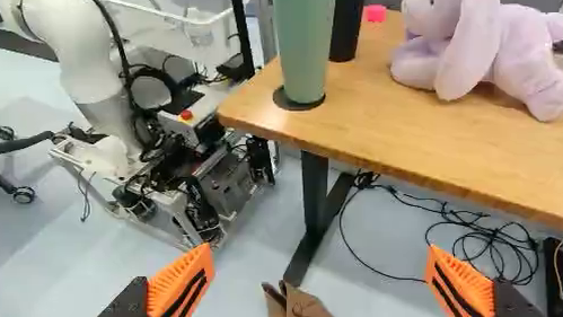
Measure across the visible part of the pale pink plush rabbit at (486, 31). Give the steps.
Actual span ≈ 22.5 cm
Edge pixels: (403, 14), (551, 45)
Apparent span = √((551 - 403)² + (45 - 14)²) = 151 px
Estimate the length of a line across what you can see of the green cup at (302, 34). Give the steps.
Actual span ≈ 7.5 cm
Edge pixels: (277, 32), (331, 38)
Apparent span = √((331 - 277)² + (38 - 32)²) = 54 px
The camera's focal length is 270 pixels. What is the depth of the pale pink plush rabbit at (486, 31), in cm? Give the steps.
Distance = focal length · actual span / apparent span = 270 · 22.5 / 151 = 40.2 cm
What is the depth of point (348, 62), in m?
0.543
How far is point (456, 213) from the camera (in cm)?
116.9
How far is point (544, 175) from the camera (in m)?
0.356
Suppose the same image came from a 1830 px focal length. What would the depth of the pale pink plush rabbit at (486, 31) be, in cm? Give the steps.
Distance = focal length · actual span / apparent span = 1830 · 22.5 / 151 = 272.7 cm
